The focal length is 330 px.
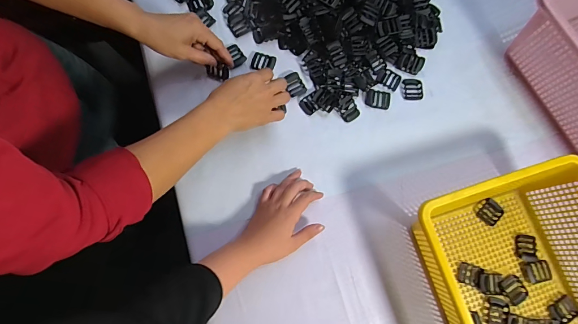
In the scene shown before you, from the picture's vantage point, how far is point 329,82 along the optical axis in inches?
20.74

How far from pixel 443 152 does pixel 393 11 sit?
0.785ft

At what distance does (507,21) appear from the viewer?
56.0 centimetres

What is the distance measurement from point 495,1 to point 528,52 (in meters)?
0.12

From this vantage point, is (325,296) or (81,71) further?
(81,71)

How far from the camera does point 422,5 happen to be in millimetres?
541

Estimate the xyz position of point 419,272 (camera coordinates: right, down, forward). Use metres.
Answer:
(0.185, 0.157, 0.472)

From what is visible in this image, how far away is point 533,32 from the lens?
47.7 centimetres

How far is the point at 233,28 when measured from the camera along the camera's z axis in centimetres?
54.1

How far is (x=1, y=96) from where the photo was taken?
12.98 inches

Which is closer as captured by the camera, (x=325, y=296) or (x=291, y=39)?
(x=325, y=296)

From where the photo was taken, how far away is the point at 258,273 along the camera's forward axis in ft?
1.52

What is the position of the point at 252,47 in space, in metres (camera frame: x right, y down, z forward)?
(-0.059, -0.185, 0.537)

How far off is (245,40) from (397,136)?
11.36 inches

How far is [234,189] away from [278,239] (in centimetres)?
10.4

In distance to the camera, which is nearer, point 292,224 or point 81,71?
point 292,224

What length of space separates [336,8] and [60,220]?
47.3 centimetres

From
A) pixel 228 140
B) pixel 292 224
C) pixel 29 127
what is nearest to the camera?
pixel 29 127

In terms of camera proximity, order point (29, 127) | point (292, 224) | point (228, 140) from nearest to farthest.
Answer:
1. point (29, 127)
2. point (292, 224)
3. point (228, 140)

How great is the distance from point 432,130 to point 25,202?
0.51 meters

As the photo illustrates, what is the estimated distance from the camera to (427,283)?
0.47m

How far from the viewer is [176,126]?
368mm

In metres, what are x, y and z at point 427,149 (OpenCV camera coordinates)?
(0.217, -0.019, 0.524)
